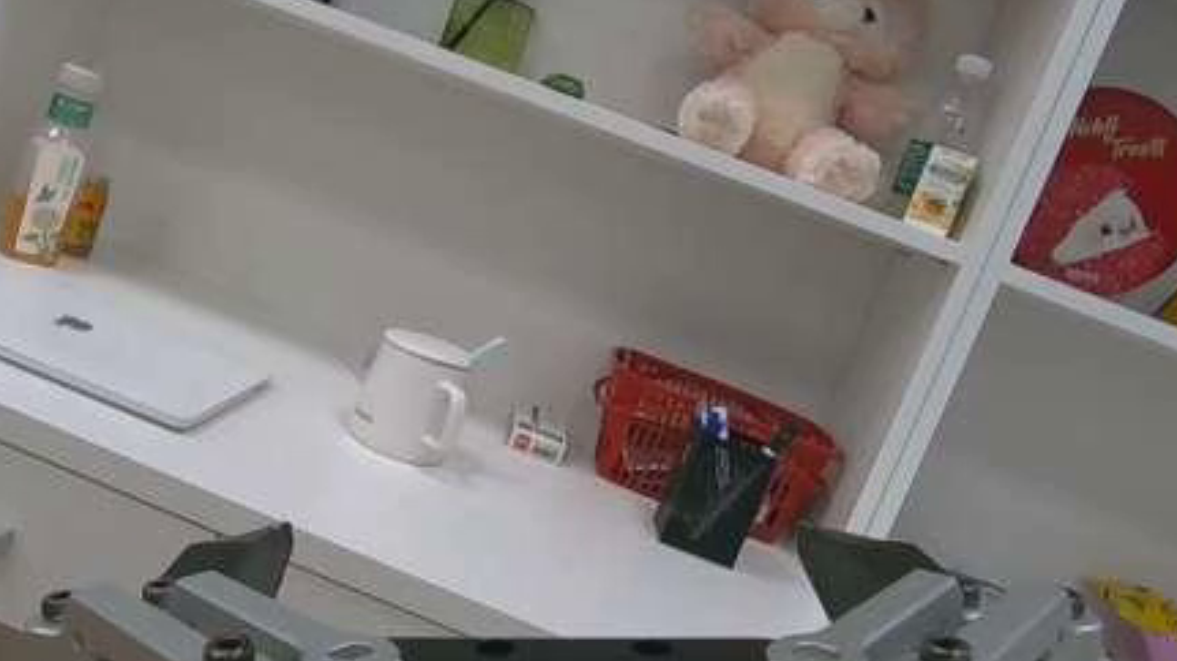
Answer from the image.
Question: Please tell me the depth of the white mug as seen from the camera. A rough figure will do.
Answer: ~88 cm.

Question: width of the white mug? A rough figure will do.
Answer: ~9 cm.

